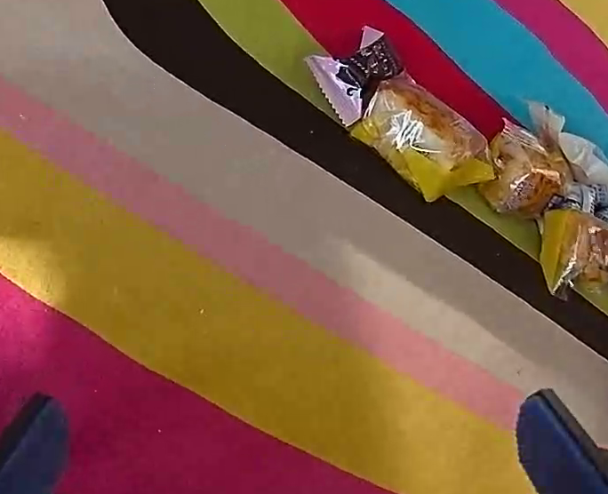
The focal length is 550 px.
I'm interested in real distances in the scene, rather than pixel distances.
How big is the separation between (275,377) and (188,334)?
2.8 centimetres

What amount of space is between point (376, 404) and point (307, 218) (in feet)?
0.255

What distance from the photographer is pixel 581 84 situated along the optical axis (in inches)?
14.01

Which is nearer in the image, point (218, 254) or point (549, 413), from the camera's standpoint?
point (549, 413)

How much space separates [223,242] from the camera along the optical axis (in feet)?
0.590

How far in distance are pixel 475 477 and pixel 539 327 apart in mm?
108

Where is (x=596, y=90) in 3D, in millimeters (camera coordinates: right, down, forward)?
(220, -117, 358)

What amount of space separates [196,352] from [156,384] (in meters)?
0.016

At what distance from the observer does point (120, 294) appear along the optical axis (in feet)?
0.479

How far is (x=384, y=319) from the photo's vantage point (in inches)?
7.71

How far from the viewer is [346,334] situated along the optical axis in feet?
0.593

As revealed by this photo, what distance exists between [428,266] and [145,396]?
0.141 metres

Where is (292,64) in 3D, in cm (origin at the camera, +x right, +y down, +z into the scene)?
(-0.6, -9.4, 27.2)

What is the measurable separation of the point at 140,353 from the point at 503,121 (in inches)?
11.57

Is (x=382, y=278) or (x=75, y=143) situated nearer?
(x=75, y=143)

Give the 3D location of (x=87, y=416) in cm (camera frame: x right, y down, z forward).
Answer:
(-5.1, 4.0, 11.9)

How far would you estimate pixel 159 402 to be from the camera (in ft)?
0.431

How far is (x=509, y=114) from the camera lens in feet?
1.142

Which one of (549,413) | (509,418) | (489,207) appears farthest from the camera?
(489,207)

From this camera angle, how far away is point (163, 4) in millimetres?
229

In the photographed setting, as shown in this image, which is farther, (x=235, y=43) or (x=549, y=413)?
(x=235, y=43)

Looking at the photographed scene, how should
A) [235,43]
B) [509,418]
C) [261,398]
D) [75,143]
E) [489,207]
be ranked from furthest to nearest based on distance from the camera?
[489,207] > [235,43] > [509,418] > [75,143] > [261,398]

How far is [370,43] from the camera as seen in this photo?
10.68 inches
